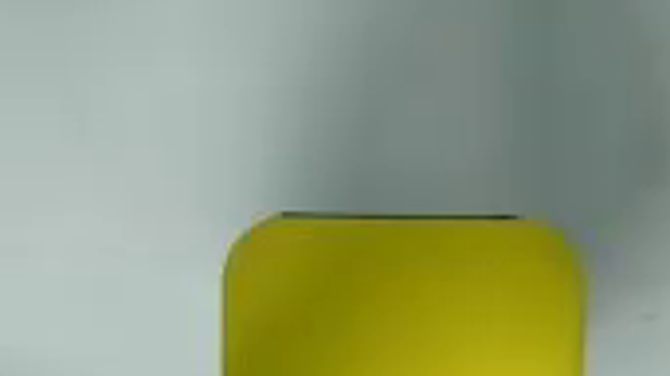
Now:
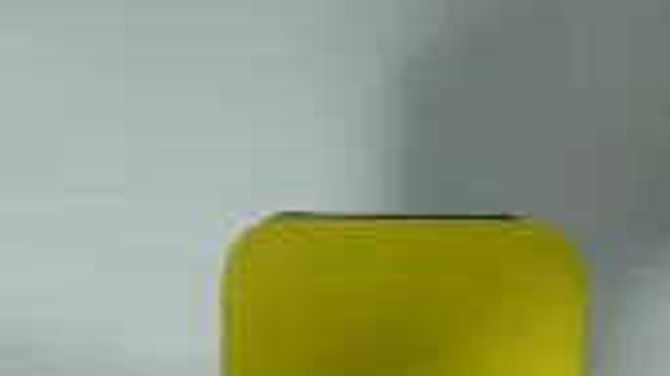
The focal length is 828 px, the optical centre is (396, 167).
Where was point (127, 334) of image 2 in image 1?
out of view
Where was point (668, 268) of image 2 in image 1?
out of view
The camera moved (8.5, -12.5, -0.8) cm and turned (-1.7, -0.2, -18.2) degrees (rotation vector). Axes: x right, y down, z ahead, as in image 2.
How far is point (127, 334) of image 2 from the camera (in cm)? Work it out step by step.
Match in image 1: out of view, so can't triangulate
Depth by eye ≈ 19.4 cm
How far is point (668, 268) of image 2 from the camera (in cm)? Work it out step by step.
Match in image 1: out of view, so can't triangulate
Depth by eye ≈ 19.6 cm
